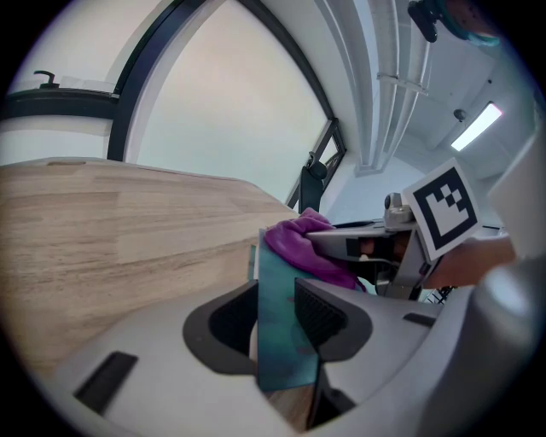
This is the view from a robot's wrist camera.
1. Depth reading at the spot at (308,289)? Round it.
8 cm
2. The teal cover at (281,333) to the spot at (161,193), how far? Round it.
28 cm
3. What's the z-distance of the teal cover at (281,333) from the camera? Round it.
8 cm
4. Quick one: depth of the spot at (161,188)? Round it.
21 cm
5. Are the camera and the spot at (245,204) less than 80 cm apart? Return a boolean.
true
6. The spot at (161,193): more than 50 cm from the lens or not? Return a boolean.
false
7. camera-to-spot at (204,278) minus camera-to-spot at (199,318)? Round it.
7 cm
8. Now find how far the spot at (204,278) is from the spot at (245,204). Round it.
25 cm
